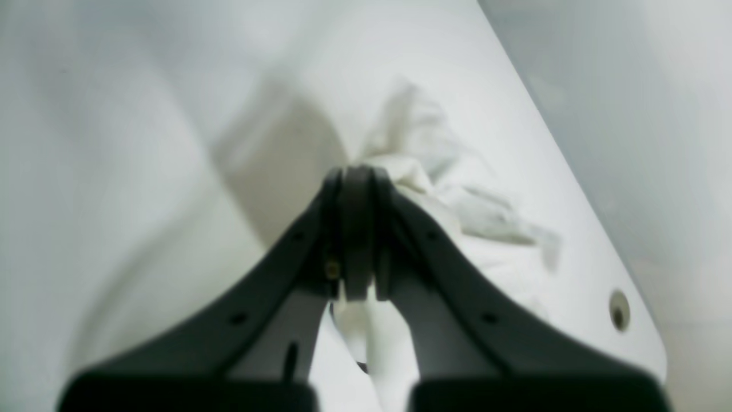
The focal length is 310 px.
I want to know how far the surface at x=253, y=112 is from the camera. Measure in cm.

Somewhere near 29.4 cm.

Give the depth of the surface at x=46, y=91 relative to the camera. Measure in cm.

Roughly 22.1 cm.

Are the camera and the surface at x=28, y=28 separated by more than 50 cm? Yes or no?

no

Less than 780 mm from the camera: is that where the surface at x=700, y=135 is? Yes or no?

yes

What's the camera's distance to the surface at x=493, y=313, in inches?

About 2.4 in from the camera.

